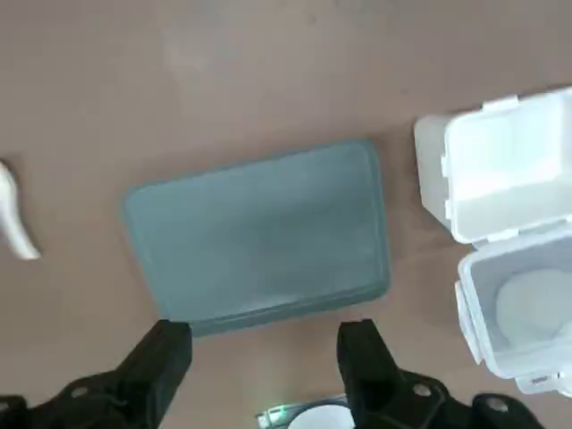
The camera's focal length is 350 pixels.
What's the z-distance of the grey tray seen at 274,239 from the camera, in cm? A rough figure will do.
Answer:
49cm
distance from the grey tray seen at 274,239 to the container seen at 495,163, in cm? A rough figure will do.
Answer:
33cm
